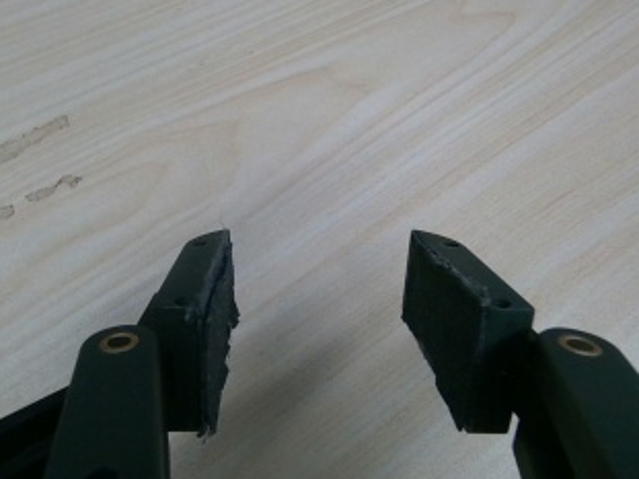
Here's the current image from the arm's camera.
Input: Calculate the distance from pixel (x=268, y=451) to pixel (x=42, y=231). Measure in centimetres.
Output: ~9.9 cm
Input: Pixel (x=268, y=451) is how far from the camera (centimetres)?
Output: ~11.8 cm
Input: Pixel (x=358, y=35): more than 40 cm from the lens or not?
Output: nope
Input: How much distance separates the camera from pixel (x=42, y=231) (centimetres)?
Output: ~13.8 cm
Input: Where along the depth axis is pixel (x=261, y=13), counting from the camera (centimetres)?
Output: ~18.8 cm
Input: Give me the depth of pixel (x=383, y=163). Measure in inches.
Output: ~6.3 in
